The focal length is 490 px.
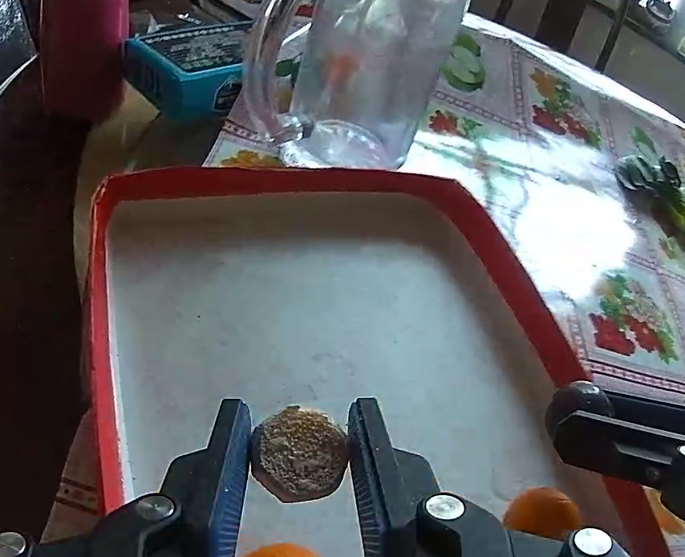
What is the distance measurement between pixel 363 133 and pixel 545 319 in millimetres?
145

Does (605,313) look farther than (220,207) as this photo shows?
Yes

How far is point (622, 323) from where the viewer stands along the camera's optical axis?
0.296m

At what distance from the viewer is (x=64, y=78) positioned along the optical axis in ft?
0.993

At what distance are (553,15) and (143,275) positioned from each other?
1.523m

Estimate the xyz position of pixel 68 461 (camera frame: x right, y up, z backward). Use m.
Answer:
(-0.099, -0.067, -0.152)

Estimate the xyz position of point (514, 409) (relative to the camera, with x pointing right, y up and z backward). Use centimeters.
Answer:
(8.3, -6.2, -22.2)

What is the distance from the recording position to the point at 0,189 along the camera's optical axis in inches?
10.45

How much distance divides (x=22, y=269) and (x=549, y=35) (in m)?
1.543

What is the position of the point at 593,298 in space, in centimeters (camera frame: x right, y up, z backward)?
(17.0, -1.3, -30.3)

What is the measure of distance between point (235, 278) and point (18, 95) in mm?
302

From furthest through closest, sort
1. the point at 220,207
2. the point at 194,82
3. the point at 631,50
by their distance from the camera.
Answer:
the point at 631,50, the point at 194,82, the point at 220,207

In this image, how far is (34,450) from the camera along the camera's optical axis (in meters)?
0.167

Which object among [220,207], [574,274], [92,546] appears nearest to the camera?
[92,546]

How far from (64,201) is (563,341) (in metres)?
0.296

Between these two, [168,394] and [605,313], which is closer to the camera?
[168,394]

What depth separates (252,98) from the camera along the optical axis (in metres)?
0.231

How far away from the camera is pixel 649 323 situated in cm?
30.6

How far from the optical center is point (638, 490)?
0.578 ft

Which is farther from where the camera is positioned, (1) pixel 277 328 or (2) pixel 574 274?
(2) pixel 574 274

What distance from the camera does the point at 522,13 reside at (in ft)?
4.353

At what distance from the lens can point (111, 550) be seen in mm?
63

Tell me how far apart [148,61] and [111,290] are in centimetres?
18.6
